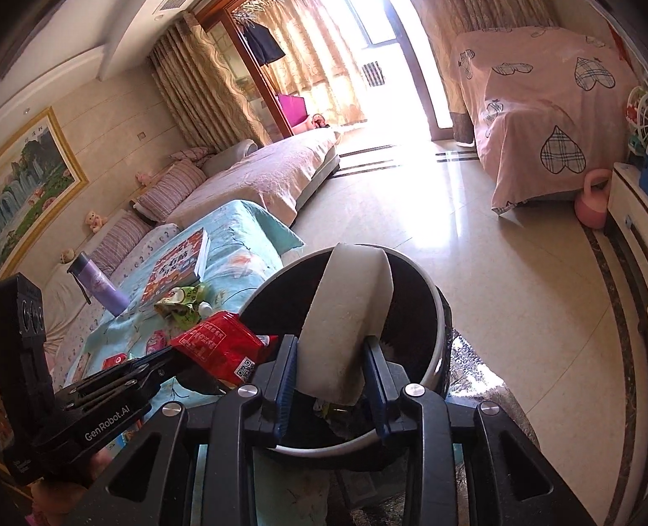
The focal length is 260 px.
**is the spot at (x=109, y=243) behind the spot at (x=194, y=152) depth-wise
(Y/N)**
N

**Roughly how much farther back than the spot at (x=494, y=467) is the spot at (x=329, y=123)?**
The additional distance from the camera to the spot at (x=329, y=123), beyond the spot at (x=494, y=467), is 3.13 m.

**Identify the one closer to the camera: the spot at (x=194, y=165) or the spot at (x=357, y=458).**
Of the spot at (x=357, y=458) and the spot at (x=194, y=165), the one nearer the lens is the spot at (x=357, y=458).

